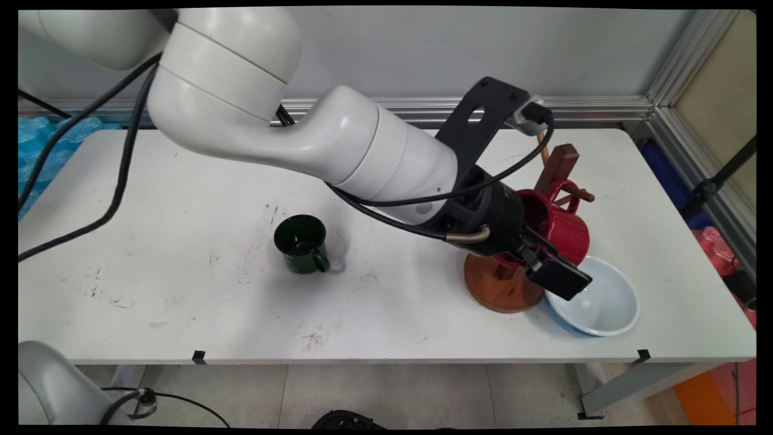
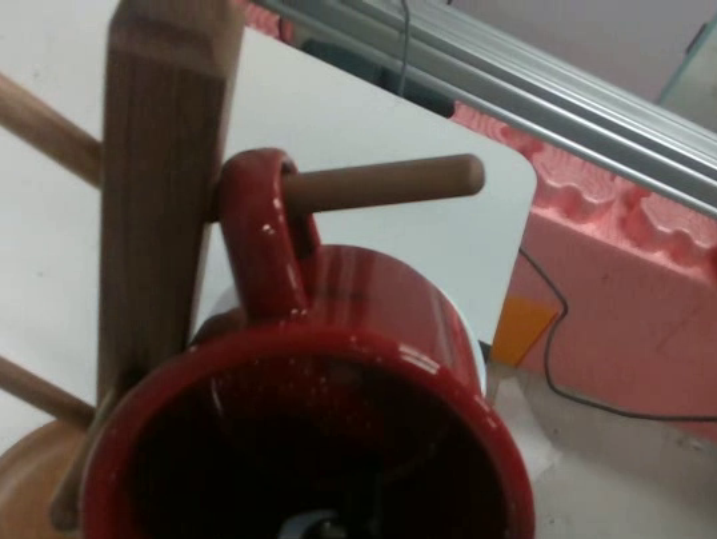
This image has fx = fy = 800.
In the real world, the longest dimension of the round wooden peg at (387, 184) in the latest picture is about 4.6cm.
